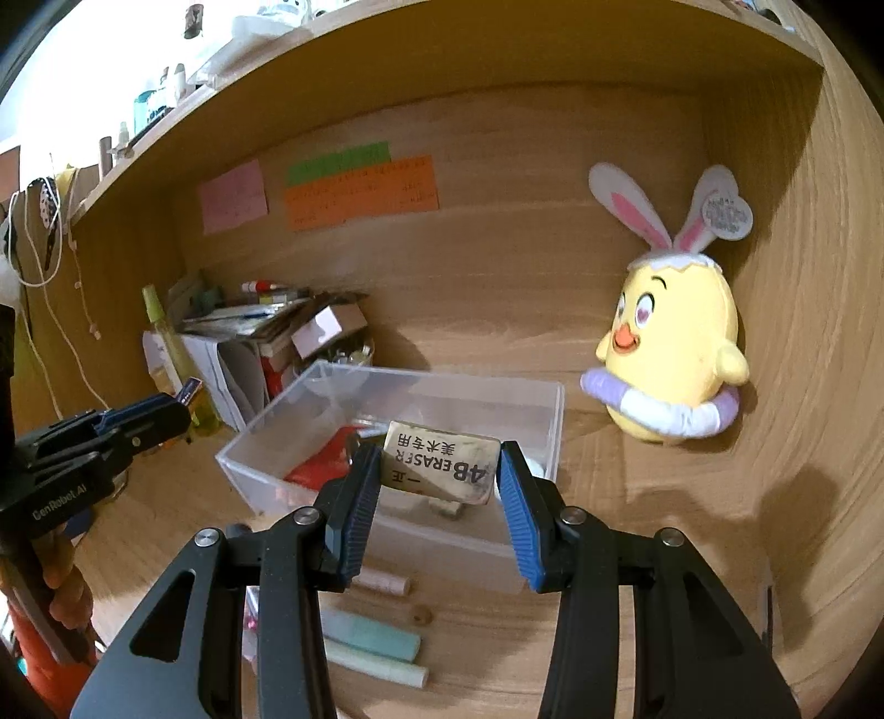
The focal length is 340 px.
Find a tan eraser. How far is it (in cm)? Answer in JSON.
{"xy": [439, 462], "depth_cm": 11.2}
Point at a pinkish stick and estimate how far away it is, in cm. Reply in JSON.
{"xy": [381, 582], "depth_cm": 20.2}
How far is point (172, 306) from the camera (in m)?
0.380
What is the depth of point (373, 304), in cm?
43.4
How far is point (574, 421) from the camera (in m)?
0.338
